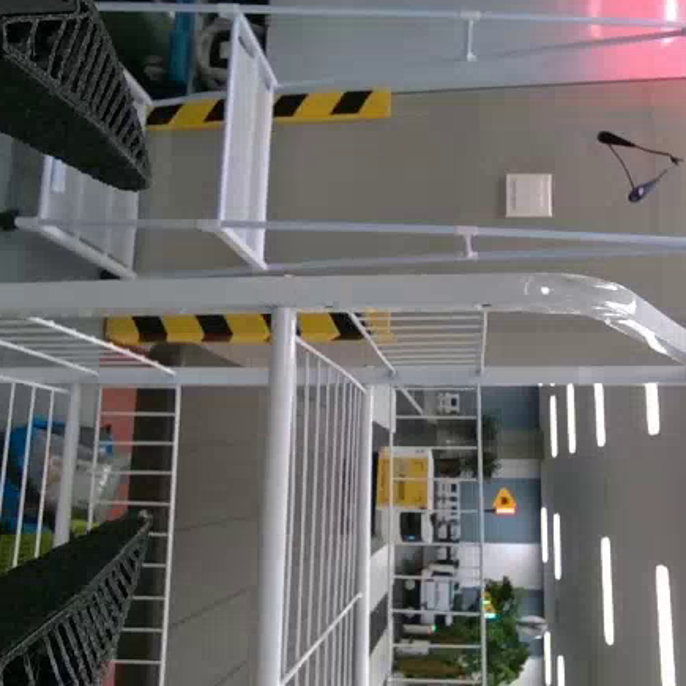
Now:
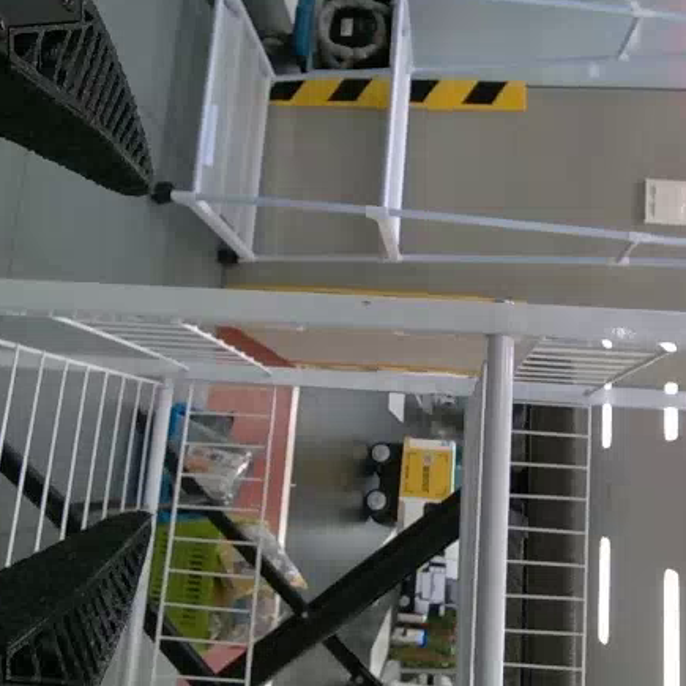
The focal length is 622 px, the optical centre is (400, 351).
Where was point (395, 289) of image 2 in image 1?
hidden
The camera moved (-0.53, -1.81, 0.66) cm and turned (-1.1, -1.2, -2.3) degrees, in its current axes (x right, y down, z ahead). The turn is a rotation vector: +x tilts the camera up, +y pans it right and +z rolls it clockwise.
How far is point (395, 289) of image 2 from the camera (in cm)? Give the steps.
Match in image 1: hidden, so can't triangulate
Estimated depth ≈ 161.4 cm
